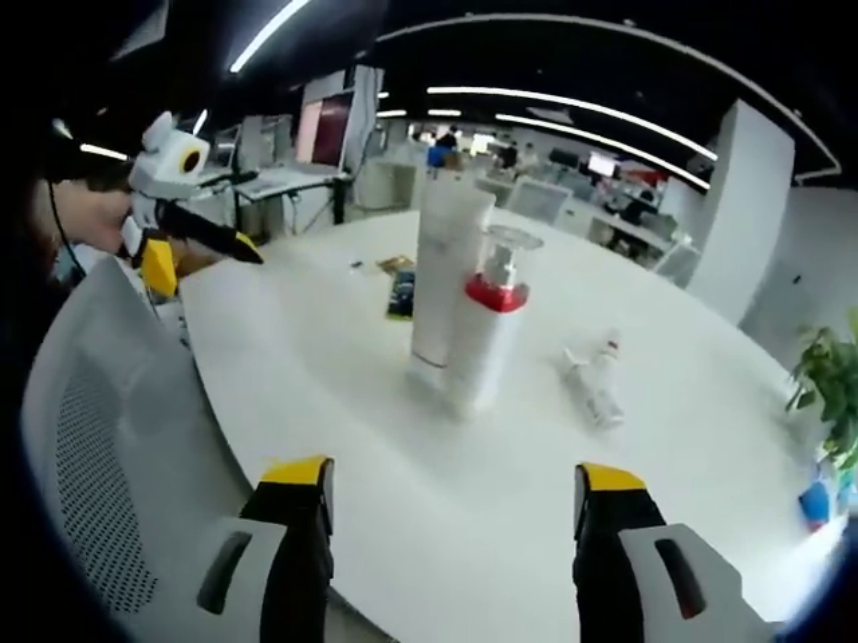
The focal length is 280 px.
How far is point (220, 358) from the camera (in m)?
0.256
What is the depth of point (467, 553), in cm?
15.4
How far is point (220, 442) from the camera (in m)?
0.190
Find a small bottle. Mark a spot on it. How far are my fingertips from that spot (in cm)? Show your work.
Where the fingertips would meet: pixel (469, 448), depth ≈ 12.8 cm
Small bottle: pixel (492, 300), depth ≈ 18.3 cm
Ahead = object depth - fingertip depth = 18.3 - 12.8 = 5.5 cm
Right of the fingertips ≈ 2.0 cm
Down from the fingertips ≈ -7.7 cm
Straight-line distance = √(ahead² + right² + down²) = √(5.5² + 2.0² + (-7.7)²) = 9.7 cm
